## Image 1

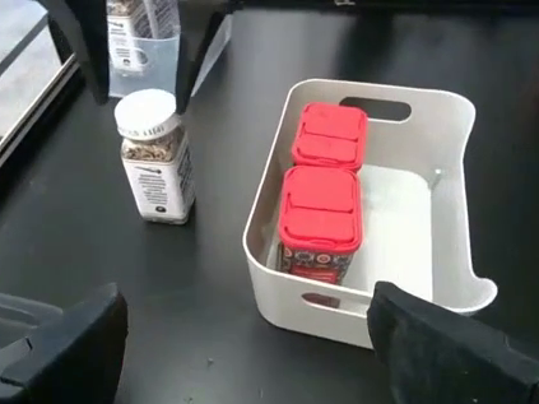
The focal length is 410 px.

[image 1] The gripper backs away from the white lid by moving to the right.
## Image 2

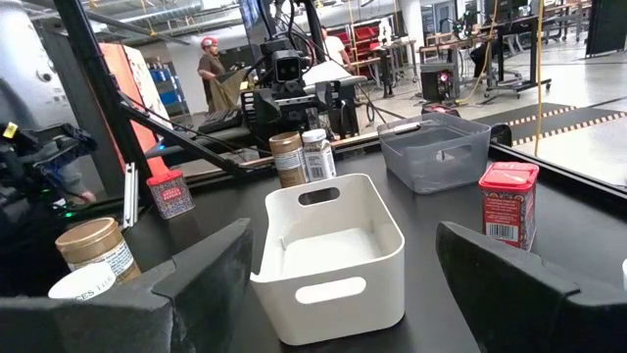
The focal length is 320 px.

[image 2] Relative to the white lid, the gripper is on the right.
